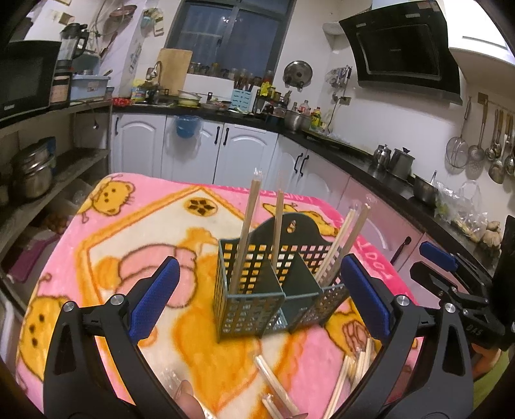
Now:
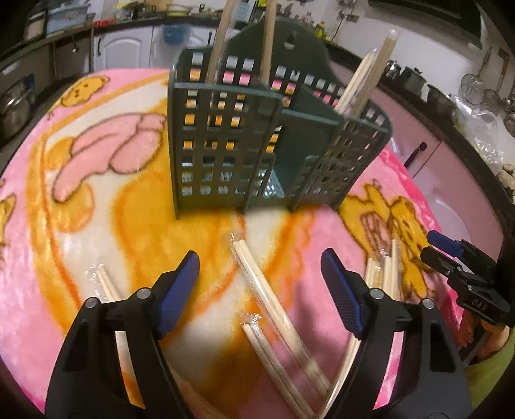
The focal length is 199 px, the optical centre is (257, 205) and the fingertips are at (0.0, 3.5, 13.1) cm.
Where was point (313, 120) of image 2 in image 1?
[302, 297]
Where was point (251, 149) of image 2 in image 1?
[266, 313]
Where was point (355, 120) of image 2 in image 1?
[328, 288]
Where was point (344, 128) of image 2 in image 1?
[322, 293]
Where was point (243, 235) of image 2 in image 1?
[260, 351]
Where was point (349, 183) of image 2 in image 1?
[331, 311]
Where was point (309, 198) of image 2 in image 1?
[303, 323]
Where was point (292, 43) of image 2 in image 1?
[292, 228]
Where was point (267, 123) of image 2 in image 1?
[276, 304]
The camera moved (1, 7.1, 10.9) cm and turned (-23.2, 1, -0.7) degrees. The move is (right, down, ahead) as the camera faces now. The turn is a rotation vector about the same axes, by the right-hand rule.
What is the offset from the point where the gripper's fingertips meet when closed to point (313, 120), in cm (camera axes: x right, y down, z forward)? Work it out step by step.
Match in image 1: (302, 297)
Lens distortion: too large to triangulate
Depth ≈ 11.9 cm
Right of the camera ≈ 3.7 cm
Down from the camera ≈ -5.6 cm
Offset = (right, down, depth) - fingertips = (3.7, -5.6, 11.9) - (0.0, 3.5, 13.1) = (3.7, -9.1, -1.2) cm
Between the fingers? no
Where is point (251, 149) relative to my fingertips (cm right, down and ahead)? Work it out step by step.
Match in image 1: (266, 313)
Lens distortion: too large to triangulate
Depth ≈ 12.8 cm
Right of the camera = (x - centre x) · depth / focal length = (251 - 257) · 12.8 / 199 = -0.4 cm
Down from the camera = (y - centre y) · depth / focal length = (149 - 205) · 12.8 / 199 = -3.6 cm
Offset = (right, down, depth) - fingertips = (-0.4, -3.6, 12.8) - (0.0, 3.5, 13.1) = (-0.4, -7.1, -0.3) cm
Between the fingers? no
